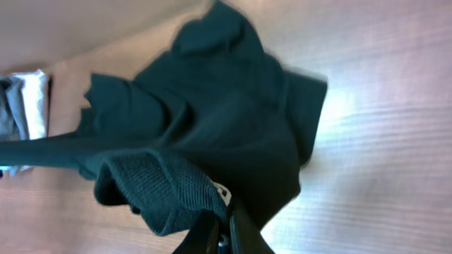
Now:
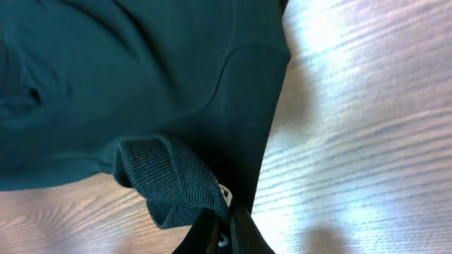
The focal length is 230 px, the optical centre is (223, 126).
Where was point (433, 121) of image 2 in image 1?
out of view
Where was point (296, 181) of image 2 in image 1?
out of view
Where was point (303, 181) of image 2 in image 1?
out of view
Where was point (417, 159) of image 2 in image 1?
out of view
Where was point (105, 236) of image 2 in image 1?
out of view
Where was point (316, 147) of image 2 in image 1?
out of view
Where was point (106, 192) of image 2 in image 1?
out of view
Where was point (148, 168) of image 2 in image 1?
on the gripper
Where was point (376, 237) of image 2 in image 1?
out of view
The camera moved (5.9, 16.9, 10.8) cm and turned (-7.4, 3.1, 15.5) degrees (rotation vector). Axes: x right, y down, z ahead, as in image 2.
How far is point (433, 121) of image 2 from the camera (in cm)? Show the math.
Same point in image 1: out of view, so can't triangulate
Depth by eye ≈ 22.0 cm
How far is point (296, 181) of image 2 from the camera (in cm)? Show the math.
Same point in image 1: out of view, so can't triangulate
Depth by eye ≈ 27.9 cm
